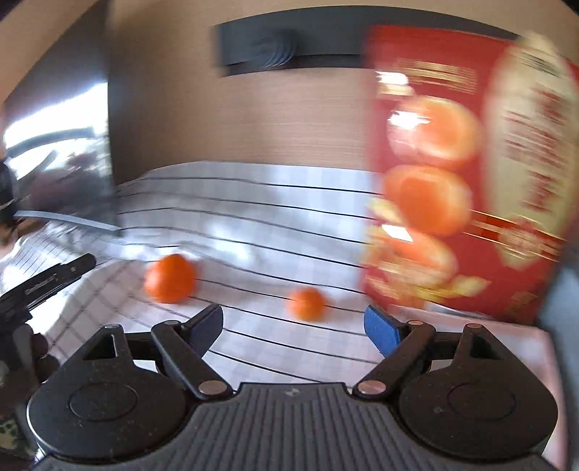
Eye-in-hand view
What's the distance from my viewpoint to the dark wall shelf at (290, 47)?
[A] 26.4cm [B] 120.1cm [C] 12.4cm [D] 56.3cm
A
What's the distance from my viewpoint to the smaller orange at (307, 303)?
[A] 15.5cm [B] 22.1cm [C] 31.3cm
C
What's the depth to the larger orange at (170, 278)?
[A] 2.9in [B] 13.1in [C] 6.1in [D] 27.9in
B
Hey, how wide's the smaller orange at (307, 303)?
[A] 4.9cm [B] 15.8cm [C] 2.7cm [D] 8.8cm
A
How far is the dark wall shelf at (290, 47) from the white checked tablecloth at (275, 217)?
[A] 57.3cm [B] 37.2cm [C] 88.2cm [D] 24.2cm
D
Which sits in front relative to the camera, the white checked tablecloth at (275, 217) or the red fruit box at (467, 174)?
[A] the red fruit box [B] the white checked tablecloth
A
